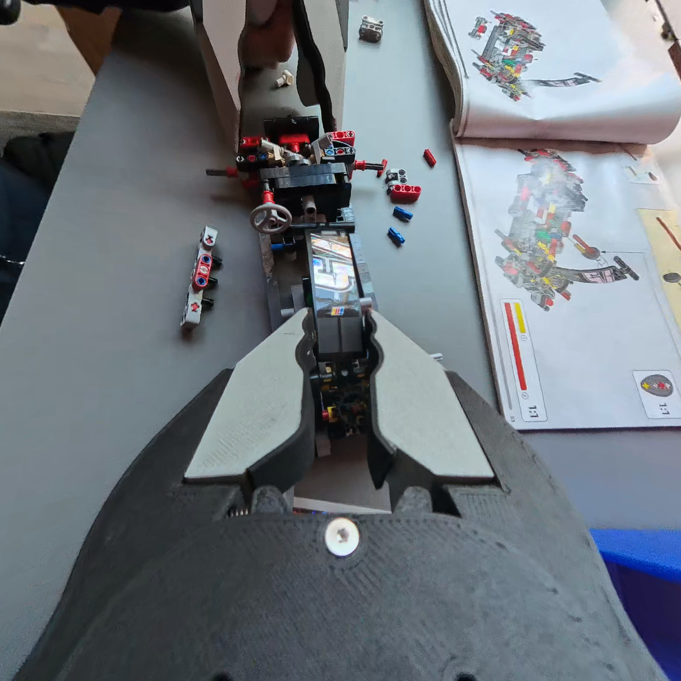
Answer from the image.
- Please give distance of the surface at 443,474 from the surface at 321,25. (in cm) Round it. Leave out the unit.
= 28
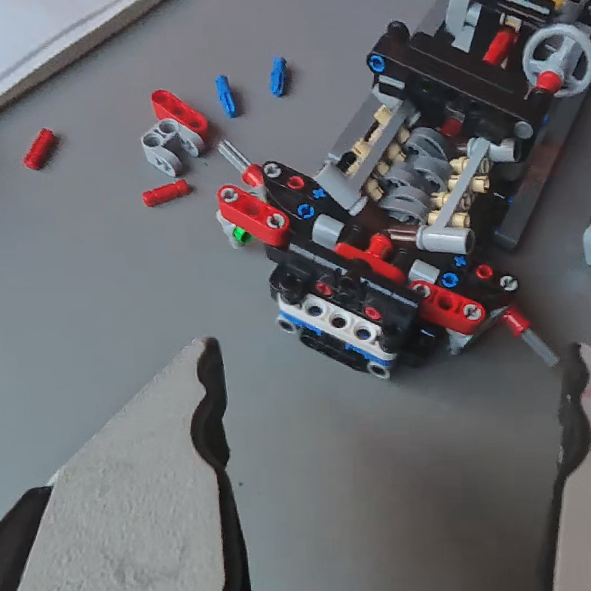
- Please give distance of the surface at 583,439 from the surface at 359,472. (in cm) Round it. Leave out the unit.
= 9
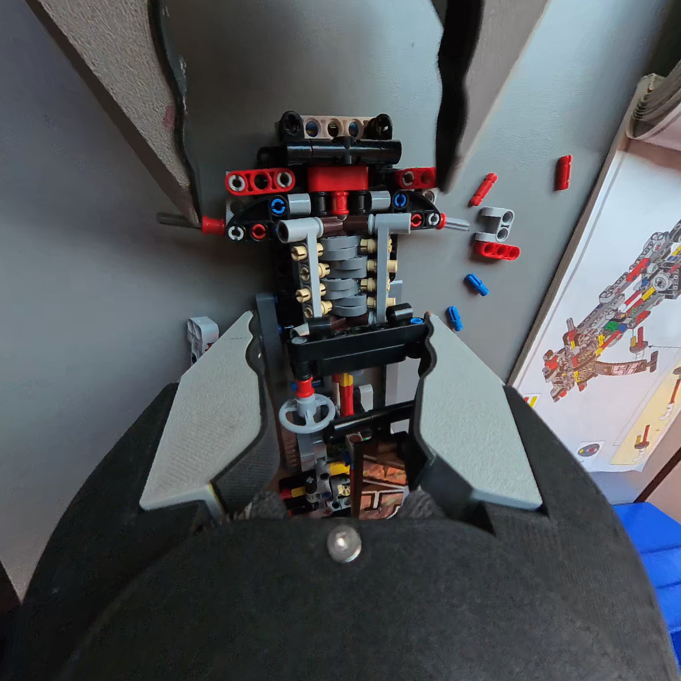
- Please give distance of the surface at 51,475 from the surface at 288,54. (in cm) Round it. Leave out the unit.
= 24
